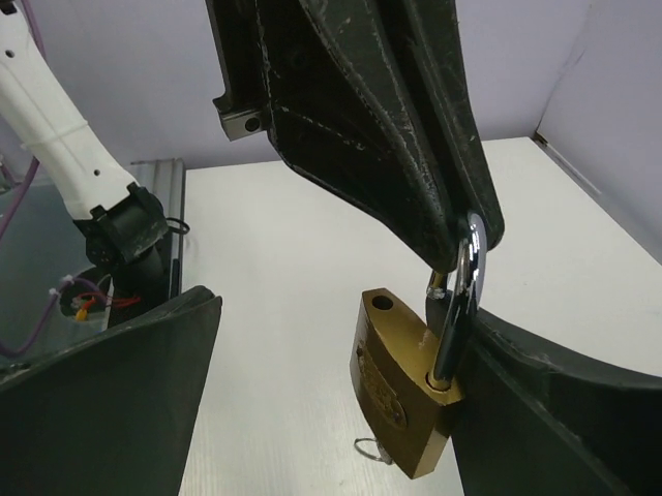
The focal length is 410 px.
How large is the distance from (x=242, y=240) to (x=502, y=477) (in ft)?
1.828

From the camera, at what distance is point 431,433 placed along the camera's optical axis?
113mm

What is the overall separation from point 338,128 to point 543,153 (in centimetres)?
82.0

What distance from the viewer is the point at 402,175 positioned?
11.9 centimetres

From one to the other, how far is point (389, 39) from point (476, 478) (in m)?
0.117

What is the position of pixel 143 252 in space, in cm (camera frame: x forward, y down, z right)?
(48.2, 0.9, -22.0)

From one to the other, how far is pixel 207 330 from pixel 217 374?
1.174 feet

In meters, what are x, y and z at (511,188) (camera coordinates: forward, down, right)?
(0.731, -0.102, 0.332)

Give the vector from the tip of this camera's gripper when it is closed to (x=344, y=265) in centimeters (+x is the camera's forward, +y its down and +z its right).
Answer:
(43.9, 1.1, 2.6)

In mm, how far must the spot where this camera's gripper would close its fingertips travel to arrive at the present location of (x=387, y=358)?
38

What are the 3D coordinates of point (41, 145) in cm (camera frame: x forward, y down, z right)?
(38.5, -9.6, -27.5)

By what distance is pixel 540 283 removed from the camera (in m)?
0.574

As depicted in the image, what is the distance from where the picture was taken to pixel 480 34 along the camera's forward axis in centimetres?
70.8

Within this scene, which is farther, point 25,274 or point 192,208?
point 192,208

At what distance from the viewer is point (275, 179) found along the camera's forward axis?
2.382 ft

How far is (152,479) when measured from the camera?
95mm

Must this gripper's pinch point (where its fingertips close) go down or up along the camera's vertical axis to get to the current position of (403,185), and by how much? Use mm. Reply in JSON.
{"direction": "up", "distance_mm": 36}

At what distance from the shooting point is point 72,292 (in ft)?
1.747

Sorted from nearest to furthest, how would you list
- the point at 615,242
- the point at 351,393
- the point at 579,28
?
1. the point at 351,393
2. the point at 615,242
3. the point at 579,28

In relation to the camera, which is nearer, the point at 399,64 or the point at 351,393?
the point at 399,64

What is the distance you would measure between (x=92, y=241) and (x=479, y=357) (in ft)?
1.498

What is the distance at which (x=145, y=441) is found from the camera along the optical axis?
0.091 meters

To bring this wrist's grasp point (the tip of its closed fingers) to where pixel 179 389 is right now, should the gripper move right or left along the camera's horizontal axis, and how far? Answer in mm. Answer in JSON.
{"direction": "left", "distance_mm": 38}

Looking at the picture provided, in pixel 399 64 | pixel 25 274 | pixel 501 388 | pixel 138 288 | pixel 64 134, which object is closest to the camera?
pixel 501 388

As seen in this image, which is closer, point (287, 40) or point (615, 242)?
point (287, 40)

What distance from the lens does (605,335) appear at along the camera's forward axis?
51.6cm

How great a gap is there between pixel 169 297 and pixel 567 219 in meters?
0.636
